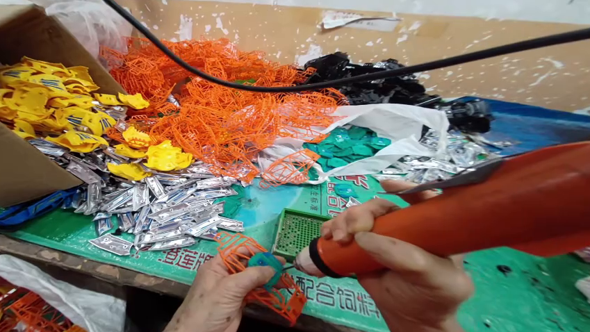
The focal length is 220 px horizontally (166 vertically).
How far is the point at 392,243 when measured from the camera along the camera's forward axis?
6.21 inches

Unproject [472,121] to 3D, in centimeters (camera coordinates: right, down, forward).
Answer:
(48.9, -17.2, 78.8)

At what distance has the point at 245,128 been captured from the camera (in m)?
0.457

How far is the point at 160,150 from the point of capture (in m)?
0.358

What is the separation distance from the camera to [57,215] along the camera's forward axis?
0.879 feet

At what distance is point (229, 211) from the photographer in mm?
357

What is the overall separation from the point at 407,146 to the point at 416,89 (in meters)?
0.356

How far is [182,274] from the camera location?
0.266 m

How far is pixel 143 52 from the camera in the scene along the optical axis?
0.521 m

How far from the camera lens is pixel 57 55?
1.036 feet

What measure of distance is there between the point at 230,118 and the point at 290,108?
15.1cm

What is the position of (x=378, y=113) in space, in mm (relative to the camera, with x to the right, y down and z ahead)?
(181, -161, 570)

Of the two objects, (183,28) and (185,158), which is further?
(183,28)

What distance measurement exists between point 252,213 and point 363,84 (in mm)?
626

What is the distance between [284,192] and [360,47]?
0.704 m

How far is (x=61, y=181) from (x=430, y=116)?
68.7 centimetres

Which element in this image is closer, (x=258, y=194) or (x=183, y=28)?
(x=258, y=194)

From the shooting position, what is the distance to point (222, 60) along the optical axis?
0.622 meters

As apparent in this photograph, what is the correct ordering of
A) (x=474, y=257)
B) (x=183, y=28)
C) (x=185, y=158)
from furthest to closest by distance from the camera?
(x=183, y=28), (x=474, y=257), (x=185, y=158)

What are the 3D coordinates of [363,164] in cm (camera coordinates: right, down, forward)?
(13.2, -0.5, 51.1)

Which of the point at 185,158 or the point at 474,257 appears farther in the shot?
the point at 474,257

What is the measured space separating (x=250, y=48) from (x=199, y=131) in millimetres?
556

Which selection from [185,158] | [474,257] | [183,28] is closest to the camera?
[185,158]
